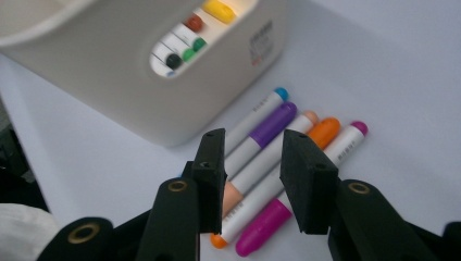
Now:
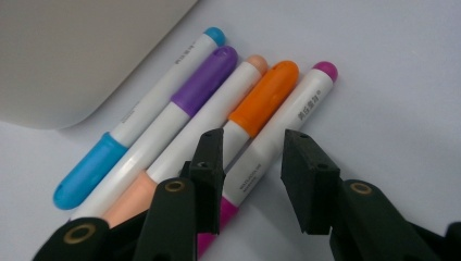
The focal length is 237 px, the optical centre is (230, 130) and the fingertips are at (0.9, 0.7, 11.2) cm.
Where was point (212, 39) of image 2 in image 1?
[280, 96]
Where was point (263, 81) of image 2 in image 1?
[314, 129]
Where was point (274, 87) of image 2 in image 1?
[322, 135]
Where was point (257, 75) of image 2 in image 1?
[310, 125]
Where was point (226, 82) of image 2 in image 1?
[288, 127]
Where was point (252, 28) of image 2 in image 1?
[308, 90]
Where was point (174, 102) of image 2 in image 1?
[251, 137]
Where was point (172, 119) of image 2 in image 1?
[249, 148]
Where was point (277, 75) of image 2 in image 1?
[325, 126]
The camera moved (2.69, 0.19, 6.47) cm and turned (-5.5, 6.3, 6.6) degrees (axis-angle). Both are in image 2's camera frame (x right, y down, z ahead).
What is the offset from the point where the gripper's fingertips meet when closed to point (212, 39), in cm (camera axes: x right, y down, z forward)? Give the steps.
In image 1: (280, 96)
Lens distortion: small
Without the rotation = (280, 96) rotated by (5.5, -6.3, -6.6) degrees = (248, 69)
Parallax in x = 248 - 212 = 36 px
Pixels from centre = 248 - 230 = 18 px
Depth = (focal length * move right - pixels from centre * move ahead) / parallax = (237 * 2.69 - 18 * 6.47) / 36 = (637.53 - 116.46) / 36 = 521.07 / 36 = 14.5 cm
Right of the camera = (x - centre x) * depth / focal length = (212 - 230) * 14.5 / 237 = -1.1 cm
Down from the camera = (y - centre y) * depth / focal length = (39 - 130) * 14.5 / 237 = -5.6 cm
Offset = (right, down, depth) - fingertips = (-1.1, -5.6, 14.5) - (0.9, 0.7, 11.2) = (-2.0, -6.3, 3.3) cm
Between the fingers? no
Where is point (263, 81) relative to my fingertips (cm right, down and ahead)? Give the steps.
In image 1: (314, 129)
Lens distortion: small, but the point shifts too little to triangulate reliably
Depth by eye ≈ 12.8 cm
Right of the camera = (x - centre x) * depth / focal length = (263 - 230) * 12.8 / 237 = 1.8 cm
Down from the camera = (y - centre y) * depth / focal length = (81 - 130) * 12.8 / 237 = -2.6 cm
Offset = (right, down, depth) - fingertips = (1.8, -2.6, 12.8) - (0.9, 0.7, 11.2) = (0.9, -3.3, 1.6) cm
Between the fingers? no
